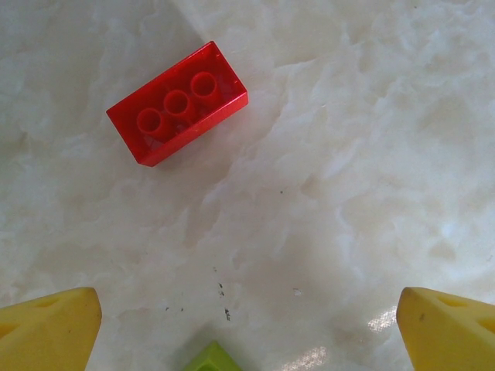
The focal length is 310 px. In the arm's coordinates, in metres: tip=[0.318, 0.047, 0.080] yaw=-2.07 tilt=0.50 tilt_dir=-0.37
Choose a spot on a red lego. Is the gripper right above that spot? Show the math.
Red lego: pixel (178, 103)
Where the gripper would land: (258, 259)
Offset right in the image: about -0.039 m
Offset up in the image: about 0.081 m
Image right, in the arm's axes = (cos(yaw), sin(yaw)) = (cos(-2.07), sin(-2.07)) = (-0.479, -0.878)
Image up, in the arm's axes = (-sin(yaw), cos(yaw)) = (0.878, -0.479)
Move = offset right * image right + offset up * image up = -0.039 * (-0.479, -0.878) + 0.081 * (0.878, -0.479) = (0.090, -0.005) m
New position = tip + move = (0.318, 0.047) + (0.090, -0.005) = (0.408, 0.042) m
Length of the move = sqrt(0.090^2 + (-0.005)^2) = 0.090 m
Lined up (within 0.02 m)? 0.090 >= 0.02, so no
